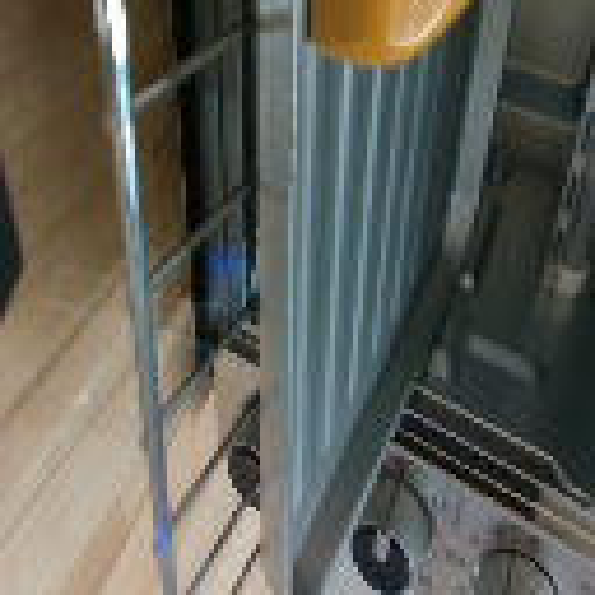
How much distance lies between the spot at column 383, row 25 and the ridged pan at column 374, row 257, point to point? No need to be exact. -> 4 inches
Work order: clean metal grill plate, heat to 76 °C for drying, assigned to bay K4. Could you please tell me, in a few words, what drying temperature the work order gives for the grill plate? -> 76 °C
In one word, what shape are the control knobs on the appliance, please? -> Round
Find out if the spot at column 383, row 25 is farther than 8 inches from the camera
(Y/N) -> N
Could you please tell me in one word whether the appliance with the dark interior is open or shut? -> Open
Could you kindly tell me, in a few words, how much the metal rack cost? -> I can't tell from the photo.
